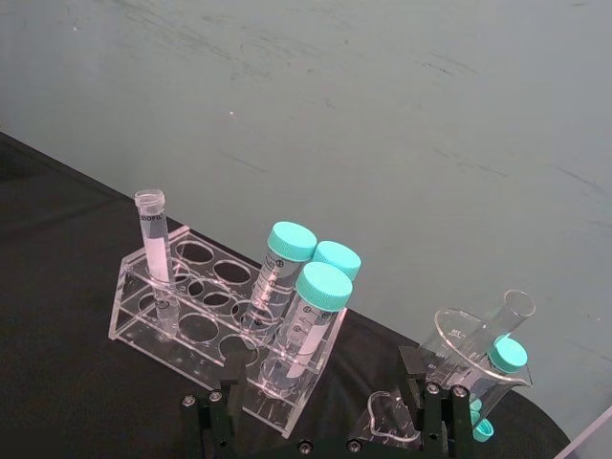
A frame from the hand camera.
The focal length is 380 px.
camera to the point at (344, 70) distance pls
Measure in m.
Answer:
Maybe 0.670 metres.
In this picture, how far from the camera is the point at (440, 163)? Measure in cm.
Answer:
The point at (440, 163) sits about 67.5 centimetres away.
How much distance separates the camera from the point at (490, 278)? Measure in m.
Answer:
The camera is 0.716 metres from the point at (490, 278).
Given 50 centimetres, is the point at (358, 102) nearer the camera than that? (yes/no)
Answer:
No.
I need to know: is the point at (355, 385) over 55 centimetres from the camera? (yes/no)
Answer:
No.
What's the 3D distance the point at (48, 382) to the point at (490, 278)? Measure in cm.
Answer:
approx 70.2 centimetres
